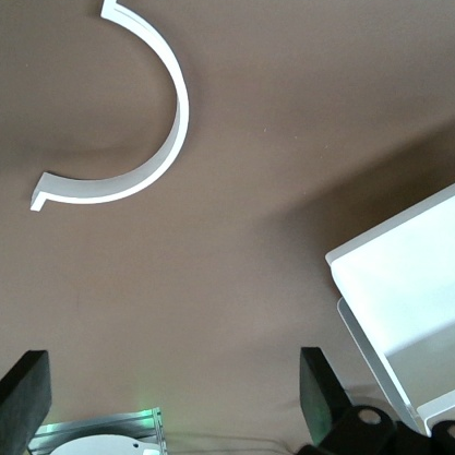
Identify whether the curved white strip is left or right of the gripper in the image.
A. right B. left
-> B.
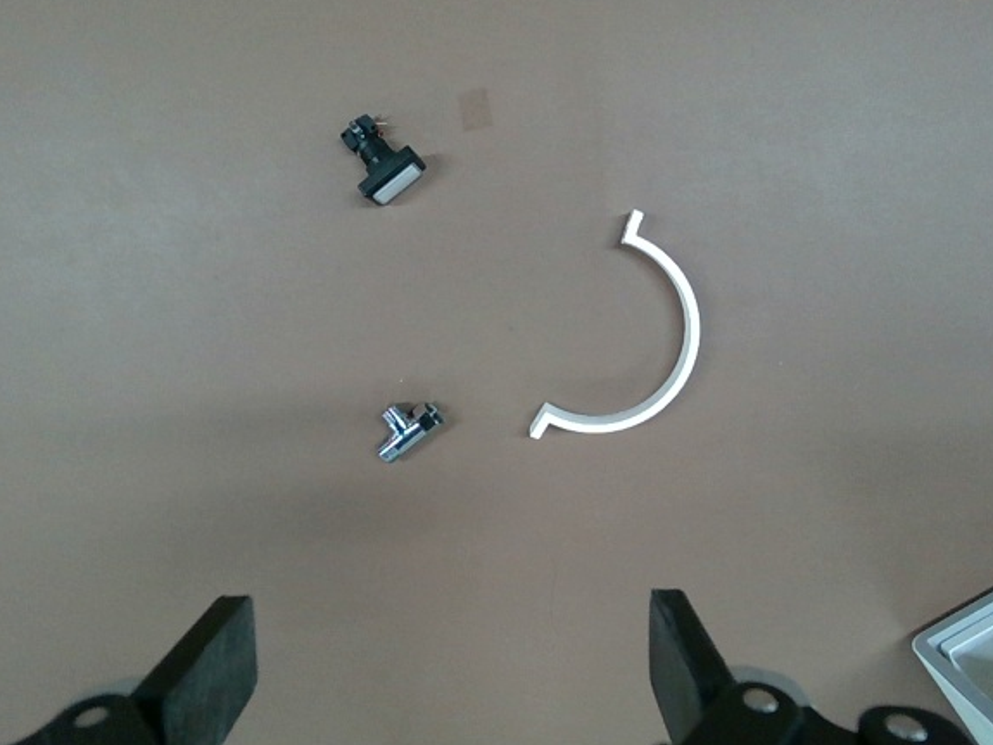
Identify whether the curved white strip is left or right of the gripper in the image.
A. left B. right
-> B.
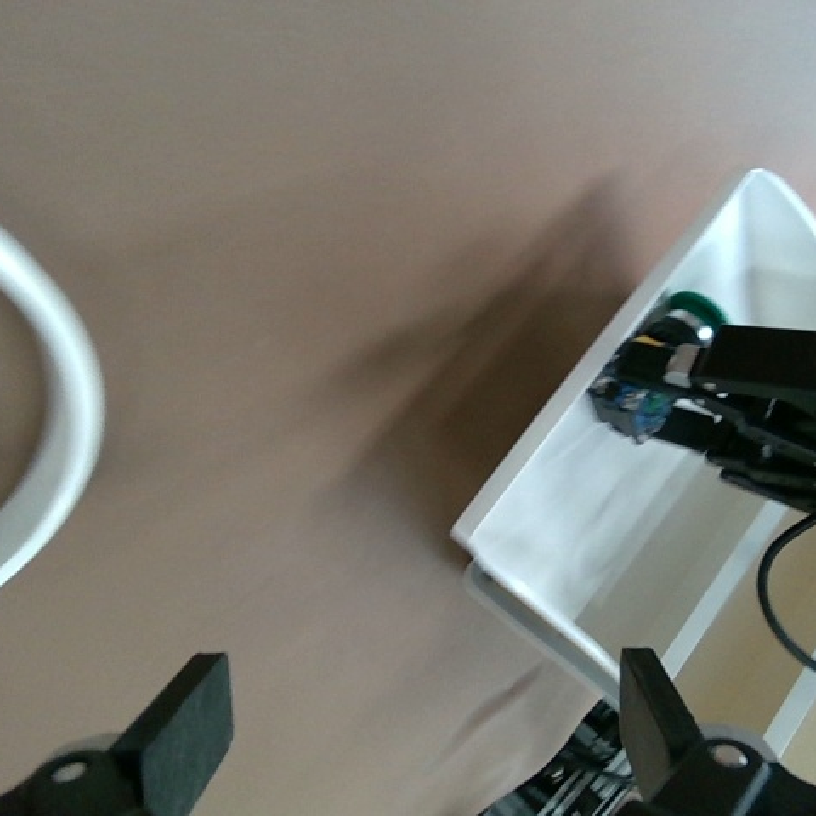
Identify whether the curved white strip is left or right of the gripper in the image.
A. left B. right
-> A.
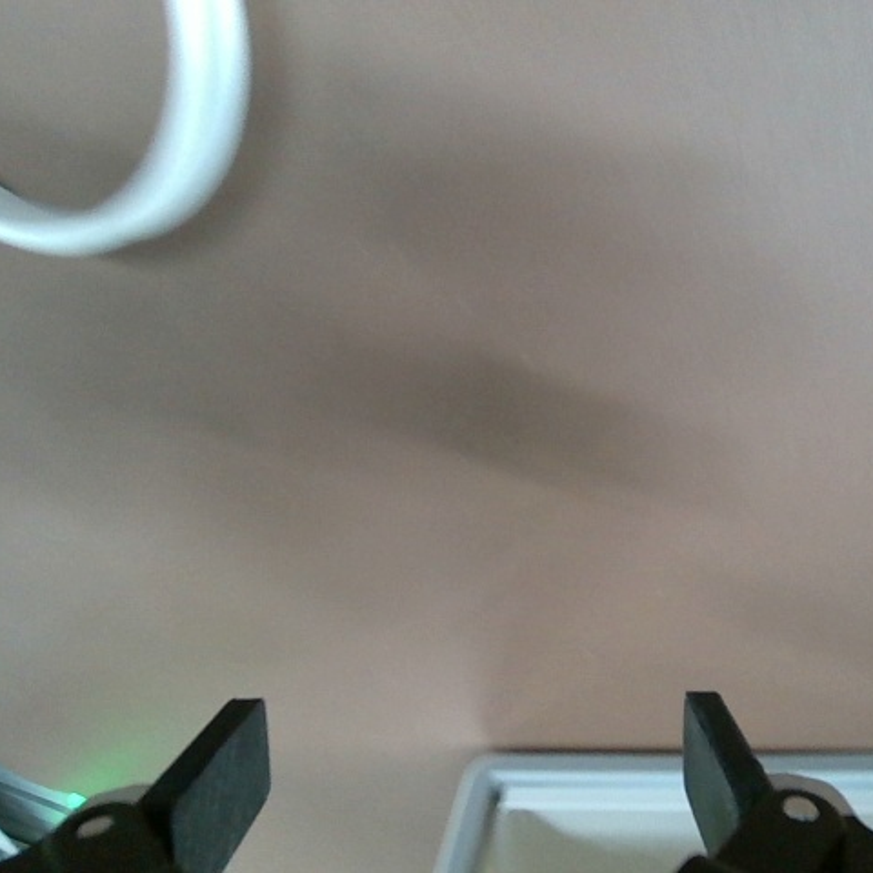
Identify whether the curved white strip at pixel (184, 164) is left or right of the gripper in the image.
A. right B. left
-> B.
